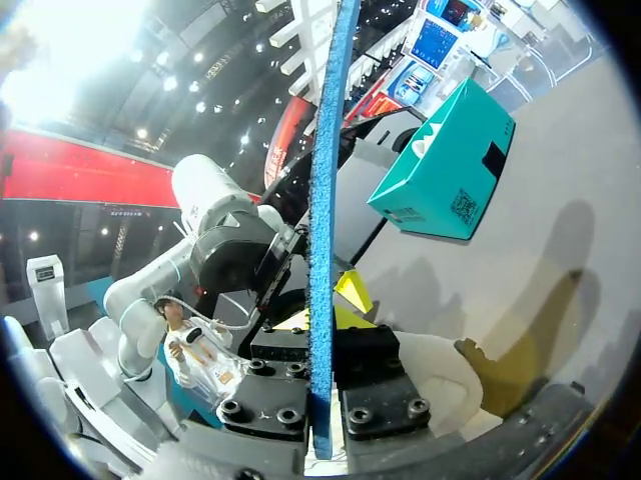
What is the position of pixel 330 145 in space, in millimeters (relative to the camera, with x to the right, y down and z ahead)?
(1, -27, 64)

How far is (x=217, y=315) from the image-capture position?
99.76 inches

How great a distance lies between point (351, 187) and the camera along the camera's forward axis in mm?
2553

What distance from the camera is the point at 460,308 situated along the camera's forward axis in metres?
0.211

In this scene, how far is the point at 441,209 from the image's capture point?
0.914 ft

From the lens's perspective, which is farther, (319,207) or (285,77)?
(285,77)

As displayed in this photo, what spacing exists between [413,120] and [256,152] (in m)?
4.721

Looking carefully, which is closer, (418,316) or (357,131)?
(418,316)

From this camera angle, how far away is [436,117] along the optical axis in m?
0.448

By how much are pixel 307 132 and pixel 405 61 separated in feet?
14.630

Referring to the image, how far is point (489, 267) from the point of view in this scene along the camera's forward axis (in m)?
0.204

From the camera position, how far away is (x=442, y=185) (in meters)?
0.273

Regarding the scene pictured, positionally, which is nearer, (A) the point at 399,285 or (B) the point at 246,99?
(A) the point at 399,285

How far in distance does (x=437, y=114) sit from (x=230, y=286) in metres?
0.577

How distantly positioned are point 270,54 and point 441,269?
682.9cm

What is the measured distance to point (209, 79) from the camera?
12.660 feet

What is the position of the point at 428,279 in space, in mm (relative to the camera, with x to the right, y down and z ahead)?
(176, 84, 328)

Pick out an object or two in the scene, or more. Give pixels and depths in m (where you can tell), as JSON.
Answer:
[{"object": "insole", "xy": [323, 180], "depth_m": 0.065}, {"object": "teal box", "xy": [446, 166], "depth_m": 0.271}, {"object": "shoe", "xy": [442, 370]}]
